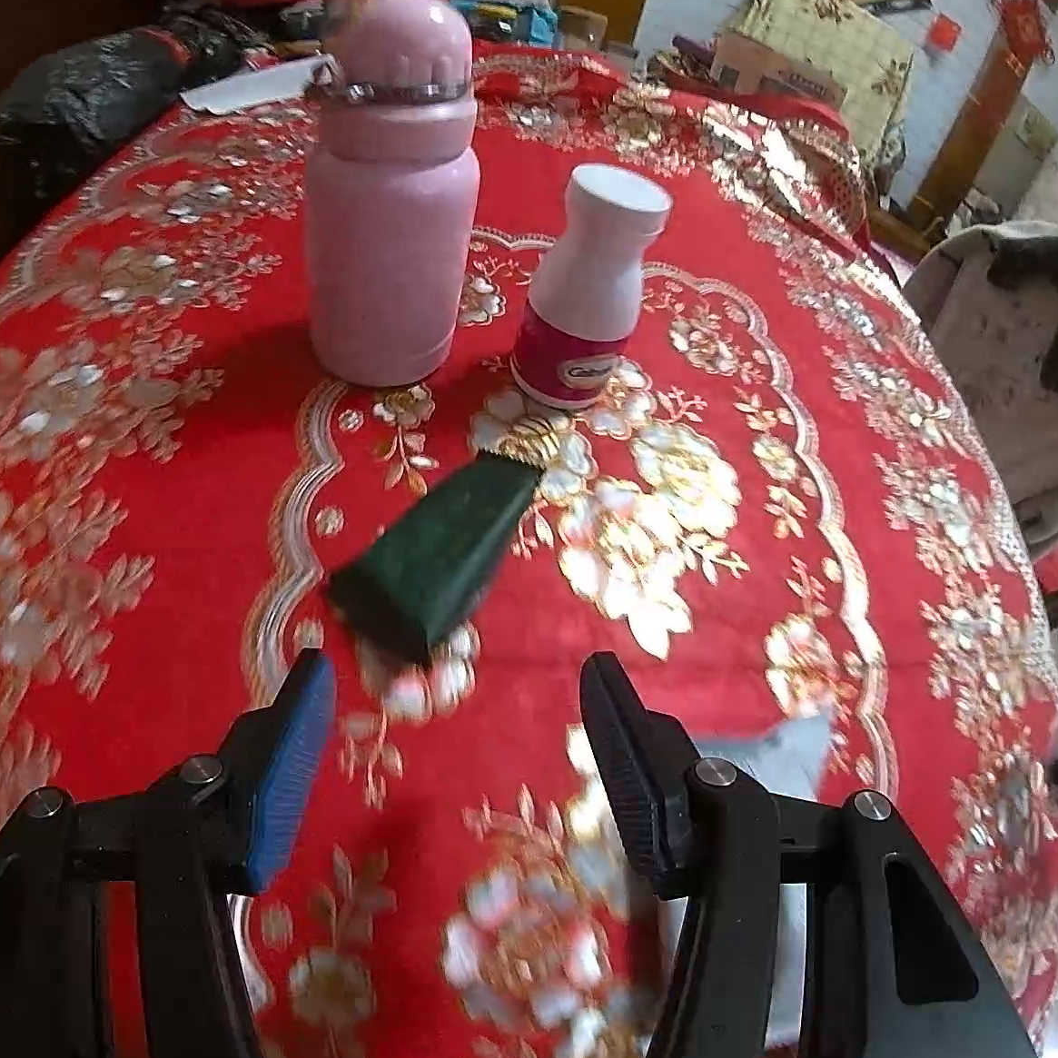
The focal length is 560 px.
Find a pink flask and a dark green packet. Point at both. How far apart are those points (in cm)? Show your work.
Pink flask: at (392, 211), depth ≈ 17.0 cm
Dark green packet: at (438, 556), depth ≈ 18.2 cm
Difference in the image plane ≈ 12.0 cm
Depth difference = 18.2 − 17.0 = 1.2 cm
Distance = √(difference in the image plane² + depth difference²) = √(12.0² + 1.2²) = 12.1 cm
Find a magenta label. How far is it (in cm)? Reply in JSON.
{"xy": [568, 359], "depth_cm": 22.7}
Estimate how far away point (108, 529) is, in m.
0.197
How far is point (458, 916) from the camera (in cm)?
14.7
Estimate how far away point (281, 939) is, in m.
0.136
